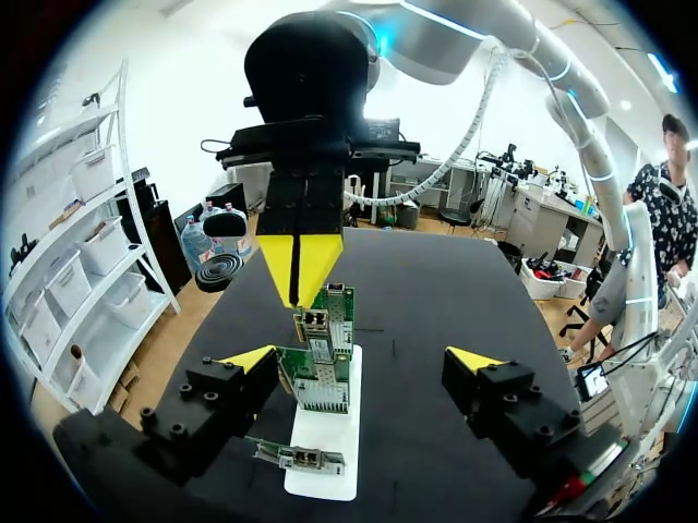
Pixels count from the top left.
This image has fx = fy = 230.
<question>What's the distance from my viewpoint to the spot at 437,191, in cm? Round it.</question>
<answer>268 centimetres.</answer>
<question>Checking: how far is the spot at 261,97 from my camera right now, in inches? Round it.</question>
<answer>4 inches.</answer>
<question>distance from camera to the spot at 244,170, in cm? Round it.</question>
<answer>256 centimetres.</answer>
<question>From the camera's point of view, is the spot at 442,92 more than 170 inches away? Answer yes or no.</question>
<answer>No.</answer>
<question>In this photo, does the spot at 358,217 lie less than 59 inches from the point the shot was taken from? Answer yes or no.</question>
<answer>No.</answer>
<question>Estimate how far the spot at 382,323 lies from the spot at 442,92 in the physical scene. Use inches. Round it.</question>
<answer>118 inches.</answer>
